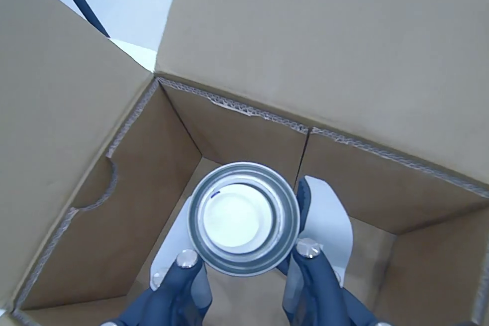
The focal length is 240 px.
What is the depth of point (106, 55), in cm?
18.9
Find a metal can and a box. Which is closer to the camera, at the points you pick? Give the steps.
Metal can: at (244, 218), depth: about 9.2 cm
Box: at (403, 86), depth: about 16.0 cm
Depths: 9.2 < 16.0
Answer: metal can
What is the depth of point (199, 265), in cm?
9.0
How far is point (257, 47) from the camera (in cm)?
18.4
